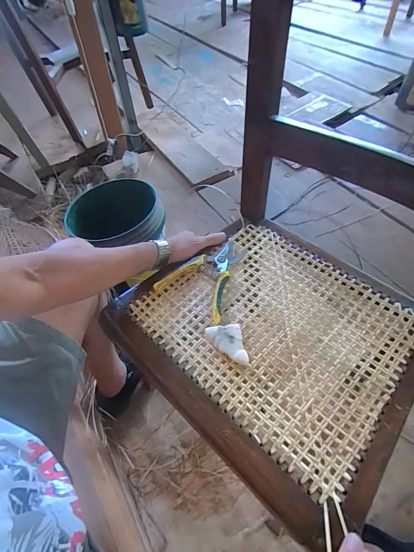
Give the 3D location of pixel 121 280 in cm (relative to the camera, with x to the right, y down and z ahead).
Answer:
(-14.6, 0.7, 51.1)

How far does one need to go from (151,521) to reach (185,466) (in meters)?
0.132

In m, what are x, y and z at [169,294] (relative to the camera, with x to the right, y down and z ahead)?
(-0.070, 0.034, 0.554)

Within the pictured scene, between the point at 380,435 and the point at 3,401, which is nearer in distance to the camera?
the point at 380,435

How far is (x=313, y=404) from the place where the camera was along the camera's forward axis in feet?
1.432

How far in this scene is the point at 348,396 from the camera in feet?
1.444

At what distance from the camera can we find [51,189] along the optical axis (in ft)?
5.392

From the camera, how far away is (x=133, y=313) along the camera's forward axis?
0.538m

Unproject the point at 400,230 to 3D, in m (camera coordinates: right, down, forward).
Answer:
(0.746, -0.175, 1.152)

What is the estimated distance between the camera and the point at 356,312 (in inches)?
20.37

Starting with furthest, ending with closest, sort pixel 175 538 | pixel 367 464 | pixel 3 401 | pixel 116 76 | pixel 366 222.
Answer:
pixel 116 76 → pixel 366 222 → pixel 175 538 → pixel 3 401 → pixel 367 464

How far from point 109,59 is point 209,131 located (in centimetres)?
66.9

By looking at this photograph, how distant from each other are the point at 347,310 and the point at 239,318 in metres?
0.189

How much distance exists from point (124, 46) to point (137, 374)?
1636 millimetres

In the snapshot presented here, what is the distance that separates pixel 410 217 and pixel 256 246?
36.04 inches

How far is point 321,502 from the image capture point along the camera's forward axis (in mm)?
373

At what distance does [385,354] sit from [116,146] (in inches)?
59.09

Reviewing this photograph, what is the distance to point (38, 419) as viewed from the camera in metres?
0.483

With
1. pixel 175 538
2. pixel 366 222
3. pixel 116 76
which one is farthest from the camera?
pixel 116 76

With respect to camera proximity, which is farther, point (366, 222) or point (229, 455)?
point (366, 222)

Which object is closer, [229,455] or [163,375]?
[229,455]

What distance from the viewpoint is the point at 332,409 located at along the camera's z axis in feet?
1.416

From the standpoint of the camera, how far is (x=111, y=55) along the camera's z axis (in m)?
1.628
